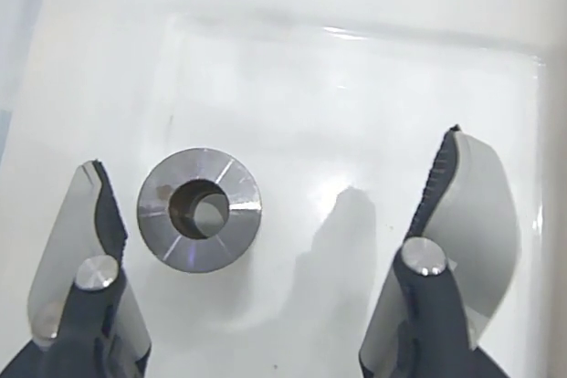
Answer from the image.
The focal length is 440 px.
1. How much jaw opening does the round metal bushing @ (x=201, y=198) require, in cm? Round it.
4 cm.
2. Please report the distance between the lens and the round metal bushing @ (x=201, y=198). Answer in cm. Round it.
14 cm.
